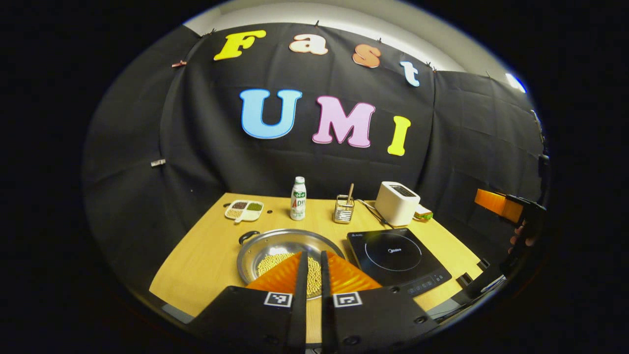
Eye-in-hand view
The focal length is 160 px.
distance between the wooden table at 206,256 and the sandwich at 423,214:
958mm
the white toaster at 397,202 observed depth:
613mm
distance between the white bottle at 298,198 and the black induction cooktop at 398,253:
448mm
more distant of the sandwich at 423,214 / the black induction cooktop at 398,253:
the sandwich
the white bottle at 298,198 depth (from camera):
630mm
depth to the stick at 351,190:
733mm
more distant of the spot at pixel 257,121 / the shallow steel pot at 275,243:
the spot at pixel 257,121
